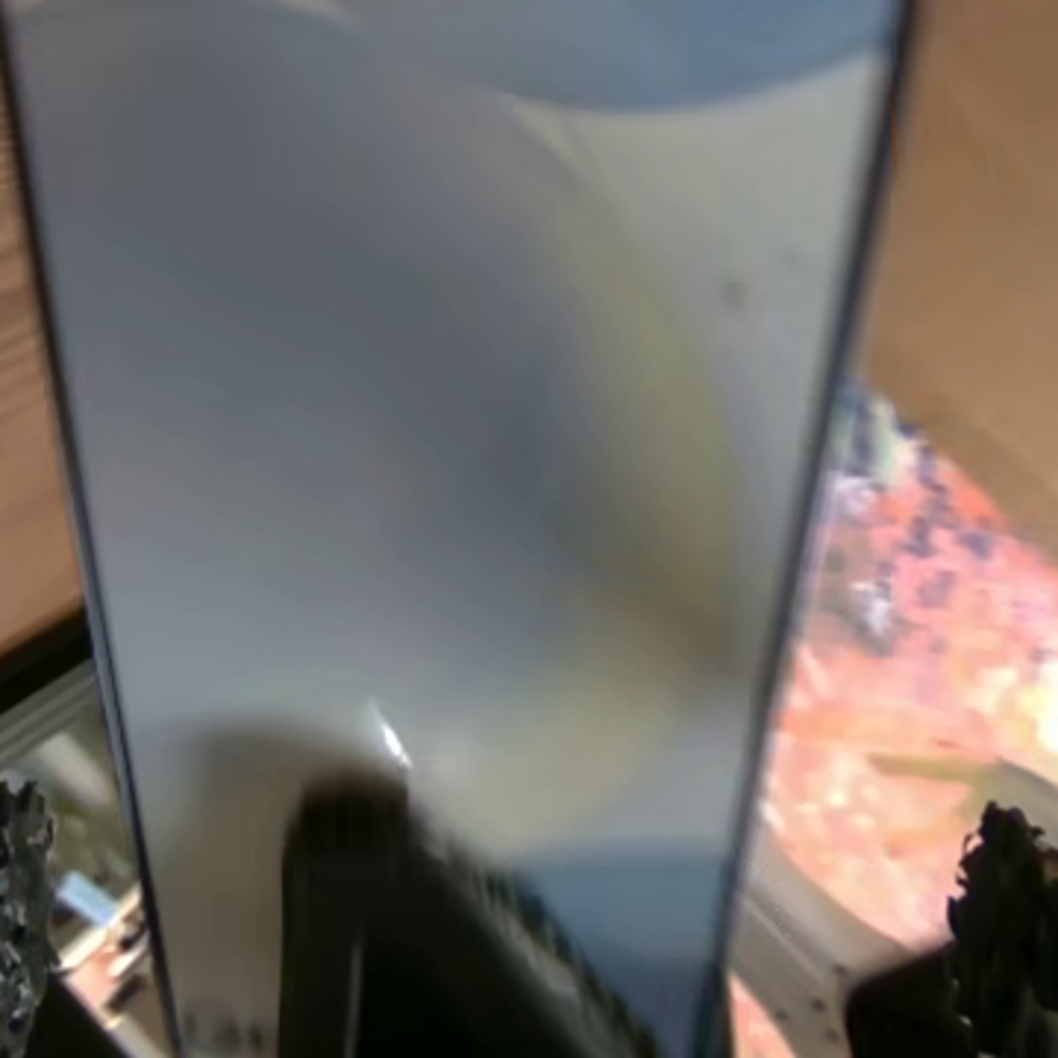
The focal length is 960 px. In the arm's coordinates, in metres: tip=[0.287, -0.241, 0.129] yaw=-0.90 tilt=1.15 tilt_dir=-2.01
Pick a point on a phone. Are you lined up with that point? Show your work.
Phone: pixel (451, 233)
Spot straight below the gripper: (319, 668)
Offset right in the image ≈ 0.035 m
Offset up in the image ≈ 0.023 m
Image right, in the arm's axes = (cos(yaw), sin(yaw)) = (cos(-0.90), sin(-0.90)) = (0.622, -0.783)
Image up, in the arm's axes = (-sin(yaw), cos(yaw)) = (0.783, 0.622)
Move = offset right × image right + offset up × image up = 0.035 × (0.622, -0.783) + 0.023 × (0.783, 0.622) = (0.040, -0.013) m
New position = tip + move = (0.287, -0.241) + (0.040, -0.013) = (0.327, -0.254) m
Distance to move = √(0.040² + (-0.013)²) = 0.042 m
Lined up (within 0.02 m)? 0.042 ≥ 0.02, so no
